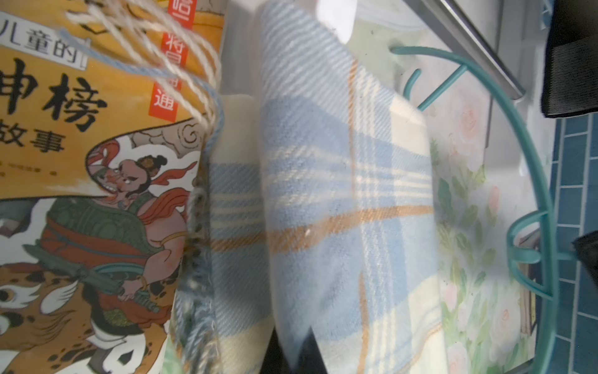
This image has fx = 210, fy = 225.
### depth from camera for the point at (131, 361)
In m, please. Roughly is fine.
Estimated at 0.11 meters.

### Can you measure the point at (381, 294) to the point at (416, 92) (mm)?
Estimated: 242 millimeters.

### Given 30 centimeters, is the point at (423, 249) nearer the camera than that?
yes

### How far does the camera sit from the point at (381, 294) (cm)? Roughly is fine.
Somewhere near 12 centimeters.

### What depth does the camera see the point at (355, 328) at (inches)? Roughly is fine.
4 inches.

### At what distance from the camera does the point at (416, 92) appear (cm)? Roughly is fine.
That's 25 centimeters.

